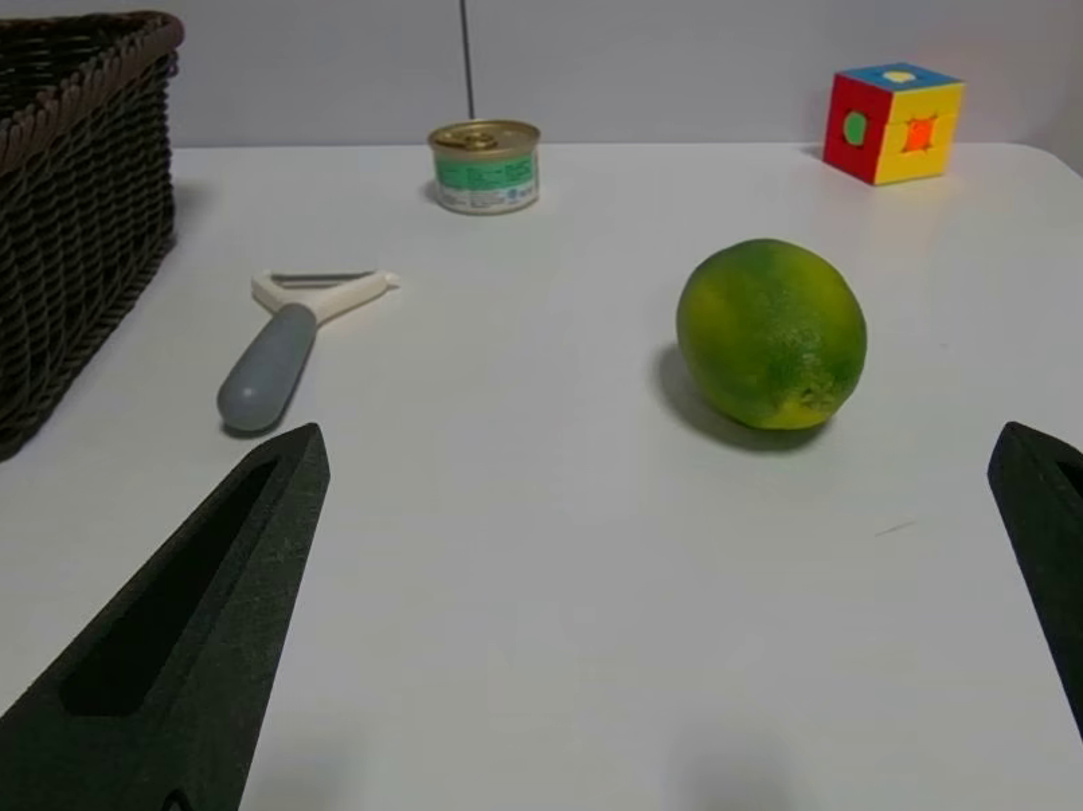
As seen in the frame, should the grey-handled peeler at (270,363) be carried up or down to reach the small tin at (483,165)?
up
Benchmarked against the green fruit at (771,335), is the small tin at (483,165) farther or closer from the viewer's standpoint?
farther
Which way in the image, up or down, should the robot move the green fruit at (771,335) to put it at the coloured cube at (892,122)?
up
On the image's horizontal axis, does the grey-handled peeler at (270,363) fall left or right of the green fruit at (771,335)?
left
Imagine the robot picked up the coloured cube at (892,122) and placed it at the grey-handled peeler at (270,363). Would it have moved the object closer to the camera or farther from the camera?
closer
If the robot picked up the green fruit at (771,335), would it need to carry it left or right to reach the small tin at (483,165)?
left
